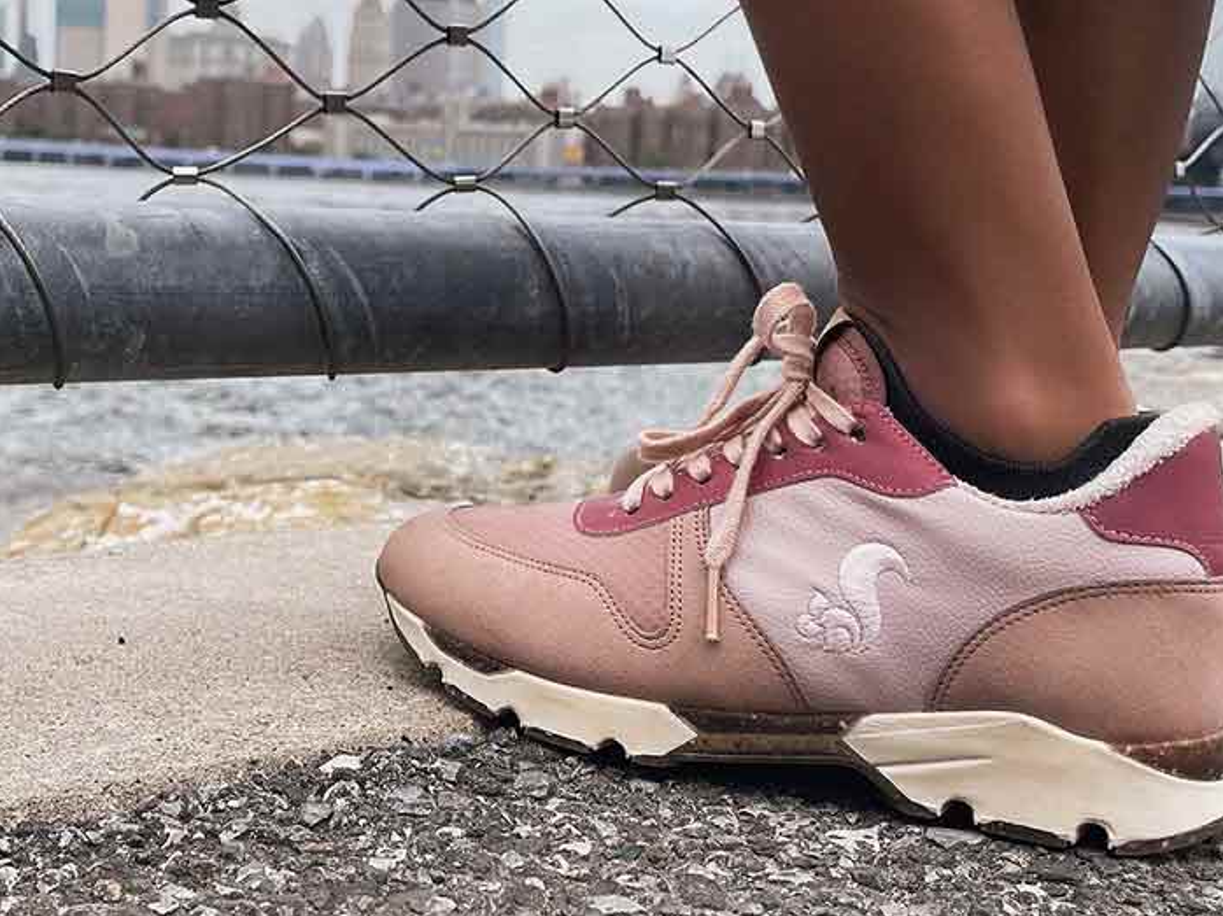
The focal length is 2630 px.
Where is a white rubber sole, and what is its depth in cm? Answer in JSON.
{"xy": [887, 752], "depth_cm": 79.7}
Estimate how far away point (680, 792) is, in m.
0.813
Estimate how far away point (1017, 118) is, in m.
0.778
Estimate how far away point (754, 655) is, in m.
0.814
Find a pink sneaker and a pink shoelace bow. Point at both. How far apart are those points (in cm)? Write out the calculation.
Pink sneaker: pixel (862, 606), depth ≈ 80.4 cm
Pink shoelace bow: pixel (745, 428), depth ≈ 84.6 cm
Offset in the image plane ≈ 6.4 cm
Depth offset = 84.6 − 80.4 = 4.2 cm
Distance = √(offset in the image plane² + depth offset²) = √(6.4² + 4.2²) = 7.7 cm
